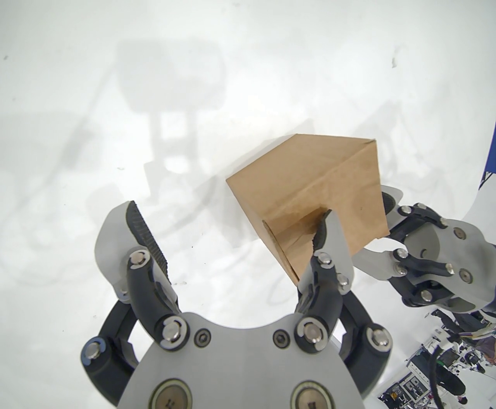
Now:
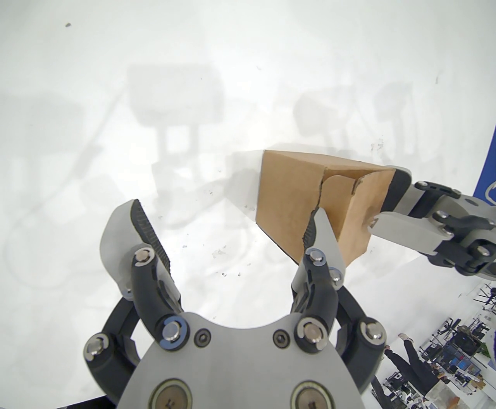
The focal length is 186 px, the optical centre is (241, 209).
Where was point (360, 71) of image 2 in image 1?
[260, 109]
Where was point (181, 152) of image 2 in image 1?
[83, 267]
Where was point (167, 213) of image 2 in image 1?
[99, 312]
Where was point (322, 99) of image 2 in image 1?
[219, 162]
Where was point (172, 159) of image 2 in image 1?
[78, 275]
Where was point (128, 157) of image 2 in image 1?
[40, 285]
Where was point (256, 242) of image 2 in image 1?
[204, 305]
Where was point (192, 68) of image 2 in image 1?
[51, 199]
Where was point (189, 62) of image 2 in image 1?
[45, 196]
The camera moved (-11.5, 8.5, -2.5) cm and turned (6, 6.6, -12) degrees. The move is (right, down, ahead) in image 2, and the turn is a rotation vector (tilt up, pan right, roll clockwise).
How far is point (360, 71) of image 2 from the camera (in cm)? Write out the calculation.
Match in image 1: (260, 109)
Lens distortion: too large to triangulate
Depth by eye ≈ 19.0 cm
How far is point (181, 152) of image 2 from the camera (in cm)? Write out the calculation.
Match in image 1: (83, 267)
Lens distortion: too large to triangulate
Depth by eye ≈ 16.2 cm
